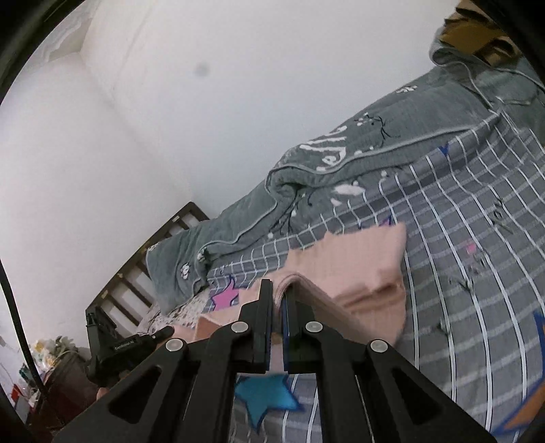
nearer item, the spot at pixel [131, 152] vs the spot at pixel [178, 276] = spot at pixel [178, 276]
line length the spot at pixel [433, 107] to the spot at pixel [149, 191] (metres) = 1.45
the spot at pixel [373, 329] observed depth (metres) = 0.24
